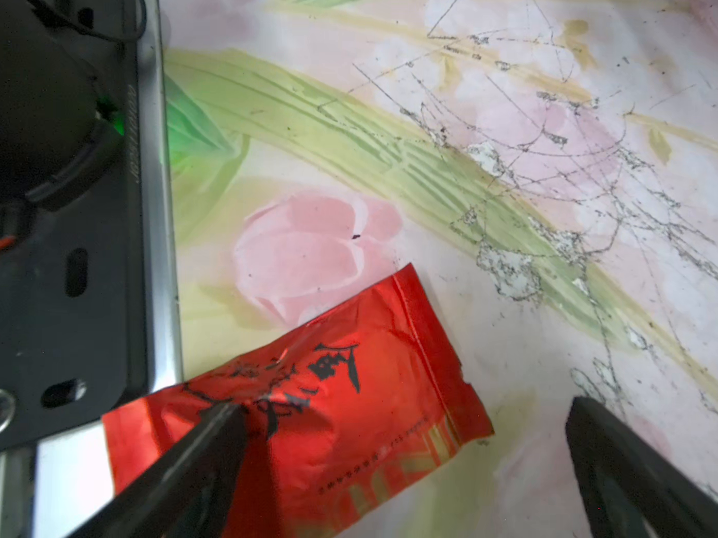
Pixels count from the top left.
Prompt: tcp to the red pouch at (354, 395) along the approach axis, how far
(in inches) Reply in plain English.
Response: Looks like 0.3 in.

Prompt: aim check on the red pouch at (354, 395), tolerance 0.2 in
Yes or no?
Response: no

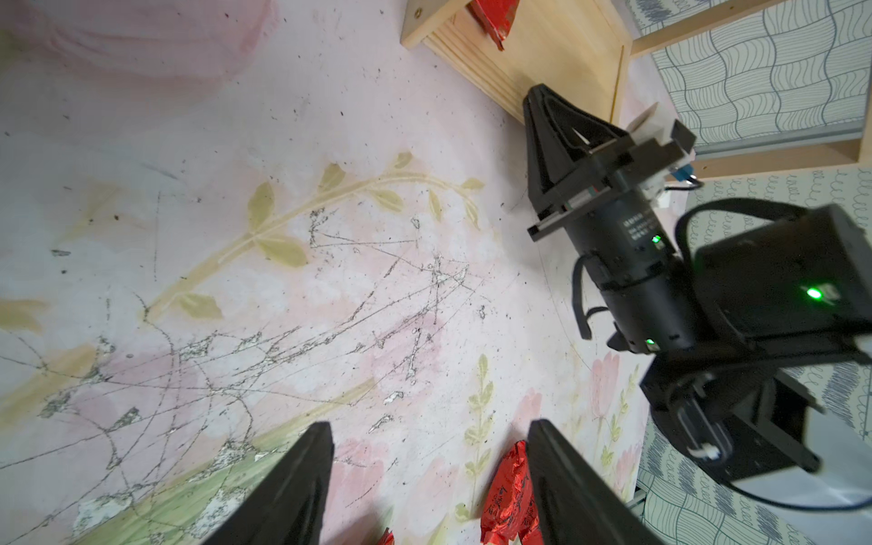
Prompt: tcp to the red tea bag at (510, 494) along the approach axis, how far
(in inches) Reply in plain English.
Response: Looks like 4.4 in.

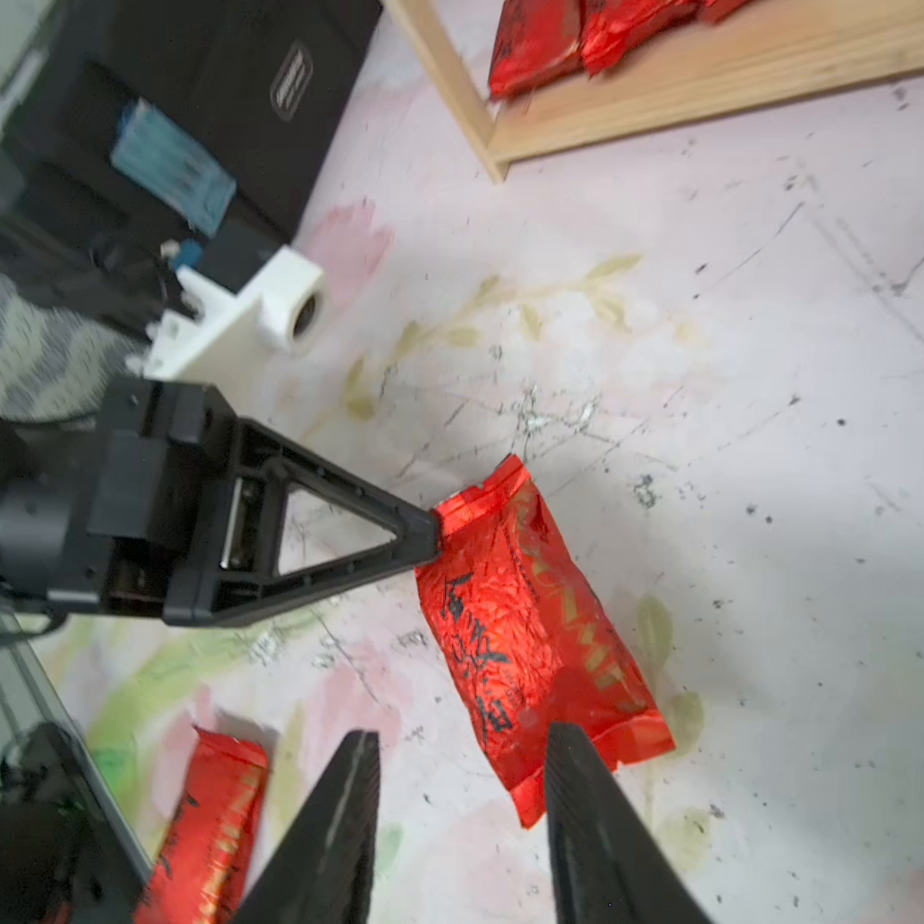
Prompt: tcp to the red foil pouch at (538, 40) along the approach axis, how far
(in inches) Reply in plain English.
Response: Looks like 11.2 in.

